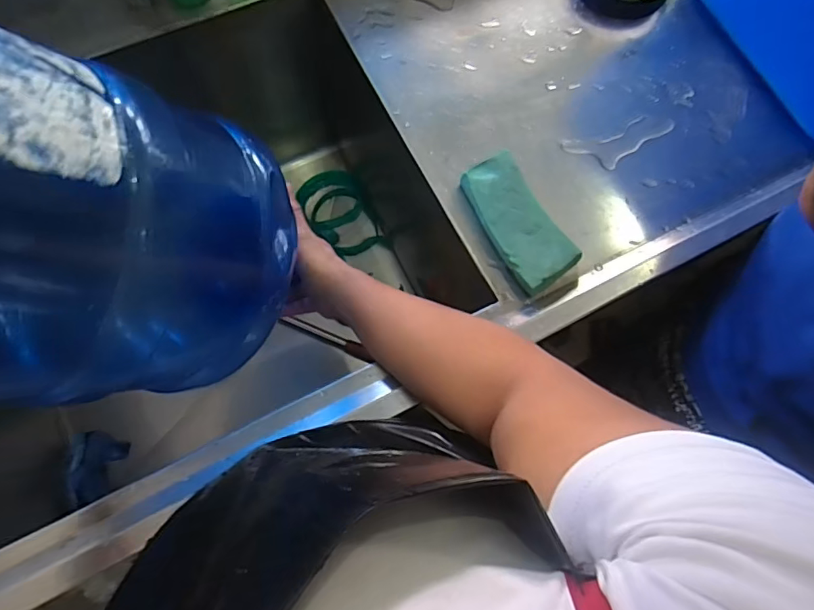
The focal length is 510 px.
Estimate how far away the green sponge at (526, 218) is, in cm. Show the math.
Edges: (474, 165), (558, 280)
True span ≈ 14.7 cm
Span in pixels = √((558 − 474)² + (280 − 165)²) = 142 px
Depth = focal length × true span / span in pixels = 510 × 14.7 / 142 = 52.8 cm
